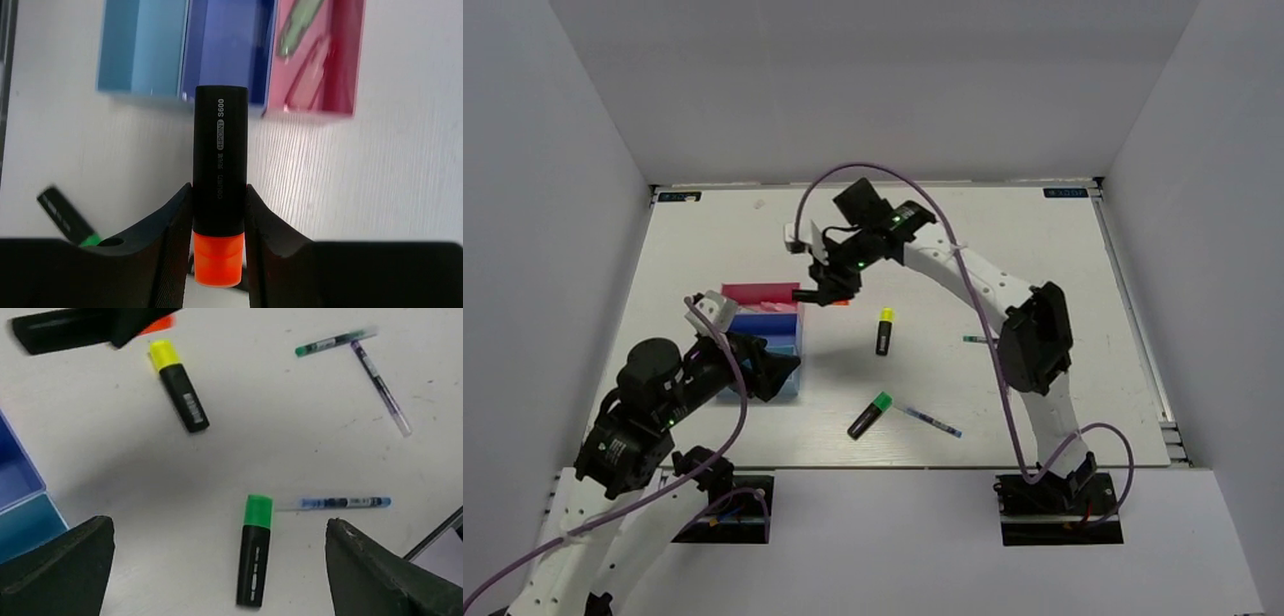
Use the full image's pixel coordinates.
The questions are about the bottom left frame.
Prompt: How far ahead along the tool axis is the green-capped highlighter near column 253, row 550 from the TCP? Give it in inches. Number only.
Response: 5.1

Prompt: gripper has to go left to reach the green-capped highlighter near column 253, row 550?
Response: no

